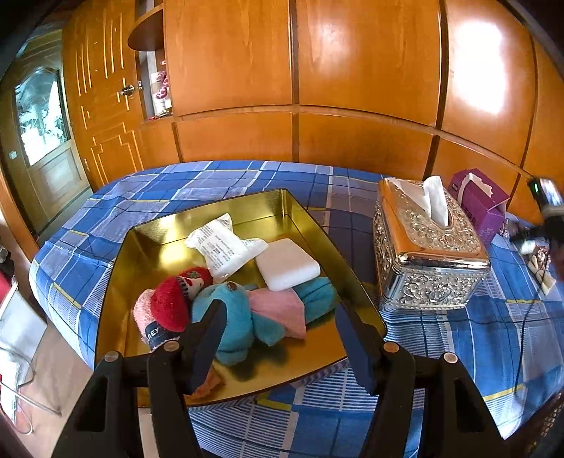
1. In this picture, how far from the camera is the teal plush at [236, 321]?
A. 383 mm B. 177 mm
B.
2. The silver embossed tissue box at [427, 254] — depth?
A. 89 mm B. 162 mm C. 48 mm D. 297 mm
B.
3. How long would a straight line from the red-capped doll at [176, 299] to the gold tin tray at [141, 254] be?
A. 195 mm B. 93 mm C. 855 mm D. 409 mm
A.
